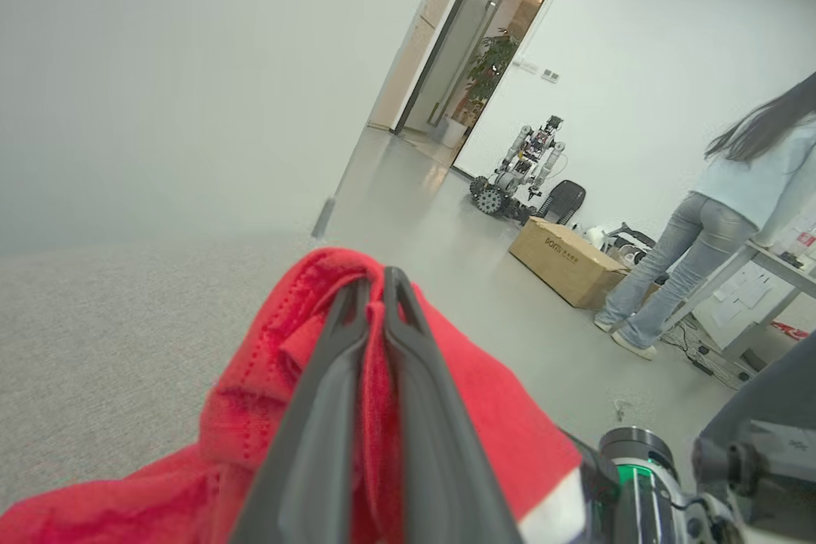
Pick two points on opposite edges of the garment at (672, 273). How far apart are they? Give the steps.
True span ≈ 84.1 cm
Edges: (622, 337), (727, 206)
Span in pixels = √((727 − 622)² + (337 − 206)²) = 168 px
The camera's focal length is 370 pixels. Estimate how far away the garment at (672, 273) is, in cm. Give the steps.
Distance from the camera = focal length × true span / span in pixels = 370 × 84.1 / 168 = 185.2 cm
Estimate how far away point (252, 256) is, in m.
0.491
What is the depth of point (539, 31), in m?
3.431
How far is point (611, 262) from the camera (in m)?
2.174
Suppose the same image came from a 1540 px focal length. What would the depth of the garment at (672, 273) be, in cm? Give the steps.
Distance from the camera = focal length × true span / span in pixels = 1540 × 84.1 / 168 = 770.9 cm
